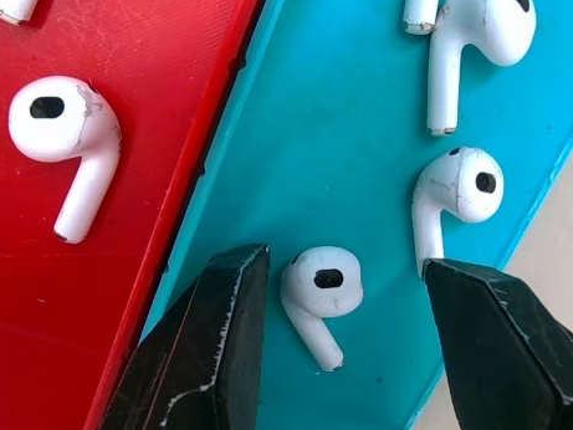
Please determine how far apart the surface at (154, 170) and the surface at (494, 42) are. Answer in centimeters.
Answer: 7 centimeters
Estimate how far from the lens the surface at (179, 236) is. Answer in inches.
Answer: 3 inches
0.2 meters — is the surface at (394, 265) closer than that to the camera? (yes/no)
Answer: yes
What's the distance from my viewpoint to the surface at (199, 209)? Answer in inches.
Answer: 3 inches
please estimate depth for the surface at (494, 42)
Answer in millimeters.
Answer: 96 millimeters
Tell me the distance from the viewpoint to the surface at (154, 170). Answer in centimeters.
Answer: 10 centimeters
